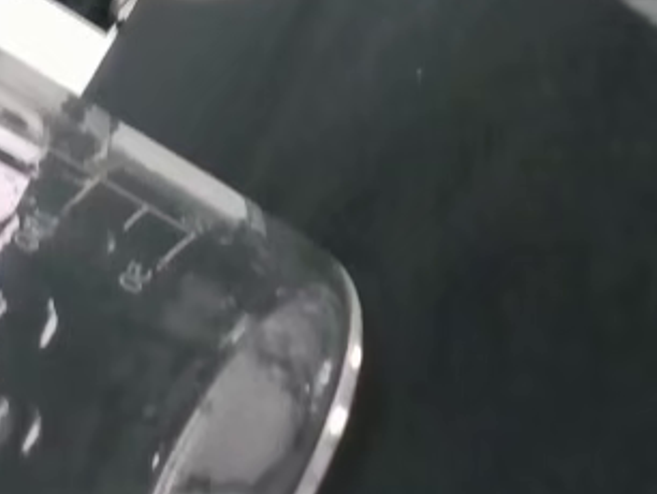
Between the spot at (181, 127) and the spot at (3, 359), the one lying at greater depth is the spot at (181, 127).
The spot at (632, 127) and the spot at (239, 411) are 6 cm apart.
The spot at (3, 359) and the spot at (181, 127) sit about 19 cm from each other.
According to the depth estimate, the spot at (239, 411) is 16 cm from the camera.
